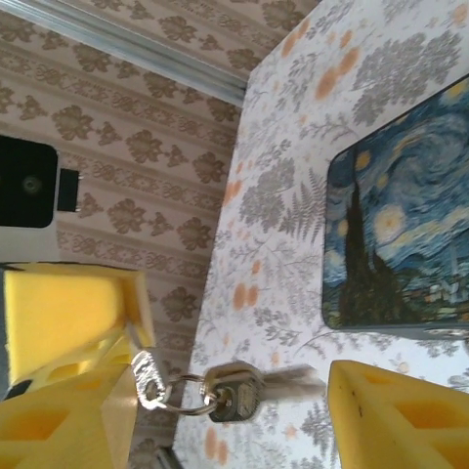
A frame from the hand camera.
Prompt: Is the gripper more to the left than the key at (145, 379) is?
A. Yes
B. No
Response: B.

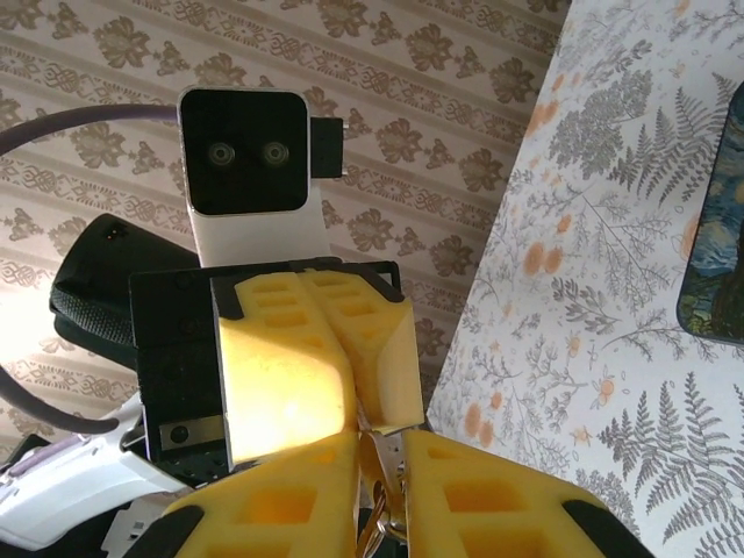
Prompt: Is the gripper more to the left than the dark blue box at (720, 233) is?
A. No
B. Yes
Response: B.

